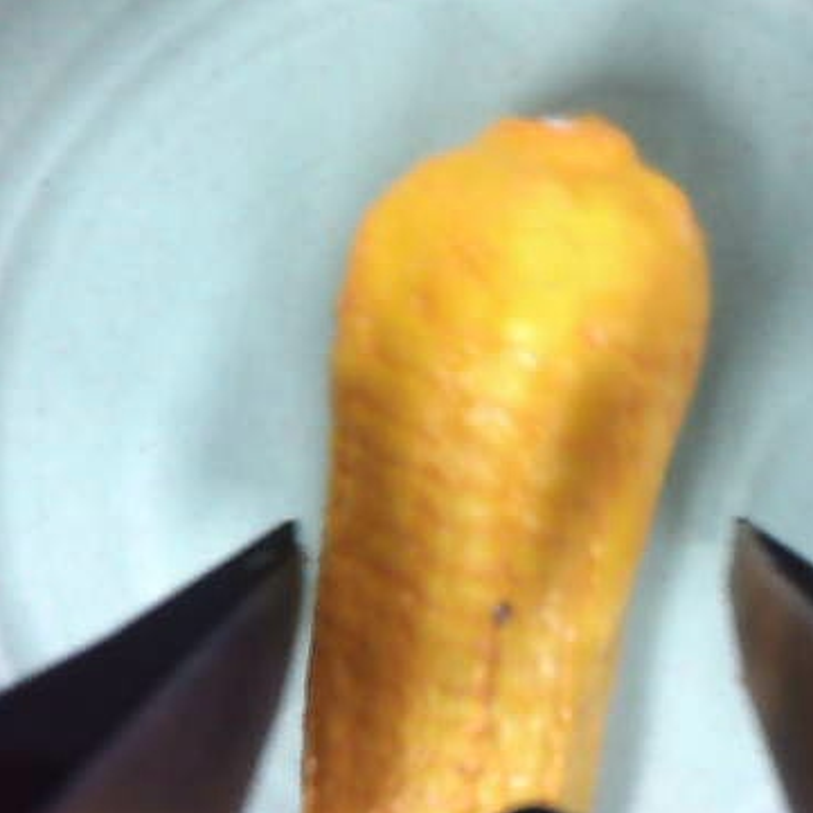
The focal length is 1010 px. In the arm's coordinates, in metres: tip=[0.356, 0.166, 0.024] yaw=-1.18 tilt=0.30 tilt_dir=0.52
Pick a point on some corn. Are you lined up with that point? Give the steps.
Corn: at (514, 514)
Going straight down, the gripper lands at: (517, 546)
Gap right in the image ≈ 0.000 m
Gap up in the image ≈ 0.011 m
Image right, in the arm's axes = (cos(yaw), sin(yaw)) = (cos(-1.18), sin(-1.18)) = (0.381, -0.925)
Image up, in the arm's axes = (-sin(yaw), cos(yaw)) = (0.925, 0.381)
Move = gap right × image right + gap up × image up = 0.000 × (0.381, -0.925) + 0.011 × (0.925, 0.381) = (0.010, 0.004) m
New position = tip + move = (0.356, 0.166) + (0.010, 0.004) = (0.366, 0.170) m
Length of the move = √(0.010² + 0.004²) = 0.011 m
Lined up (within 0.02 m)? 0.011 < 0.02, so yes
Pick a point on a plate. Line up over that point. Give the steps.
Plate: at (5, 264)
Going straight down, the gripper lands at: (517, 546)
Gap right in the image ≈ -0.069 m
Gap up in the image ≈ 0.036 m
Image right, in the arm's axes = (cos(yaw), sin(yaw)) = (cos(-1.18), sin(-1.18)) = (0.381, -0.925)
Image up, in the arm's axes = (-sin(yaw), cos(yaw)) = (0.925, 0.381)
Move = gap right × image right + gap up × image up = -0.069 × (0.381, -0.925) + 0.036 × (0.925, 0.381) = (0.007, 0.078) m
New position = tip + move = (0.356, 0.166) + (0.007, 0.078) = (0.363, 0.244) m
Length of the move = √(0.007² + 0.078²) = 0.078 m
Already lined up (within 0.02 m)? 0.078 ≥ 0.02, so no
